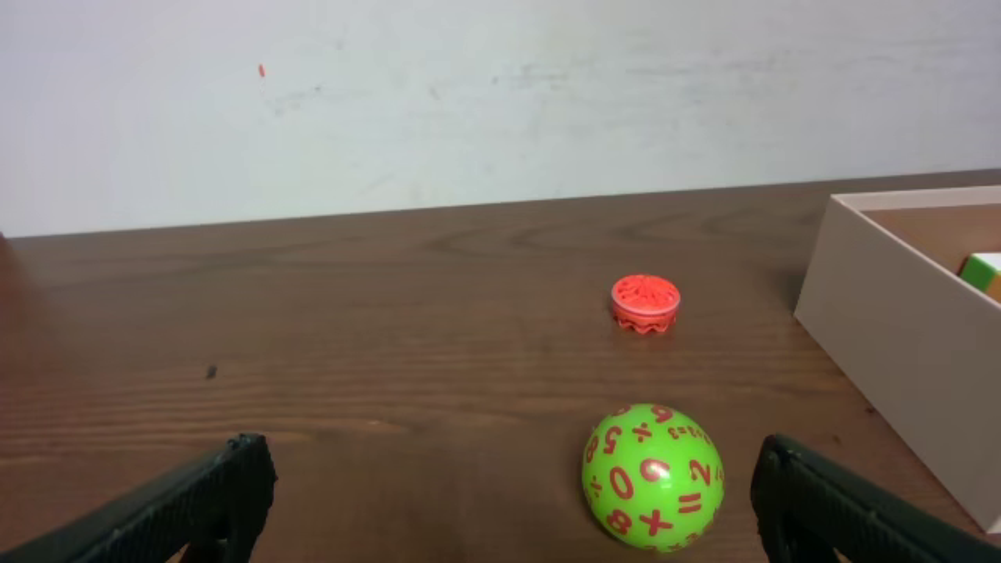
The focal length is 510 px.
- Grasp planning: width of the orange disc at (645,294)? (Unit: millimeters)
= 50
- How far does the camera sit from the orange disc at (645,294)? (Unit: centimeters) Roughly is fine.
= 39
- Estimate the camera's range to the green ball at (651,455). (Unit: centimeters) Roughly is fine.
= 22
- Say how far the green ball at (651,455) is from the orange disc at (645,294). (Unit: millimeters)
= 191
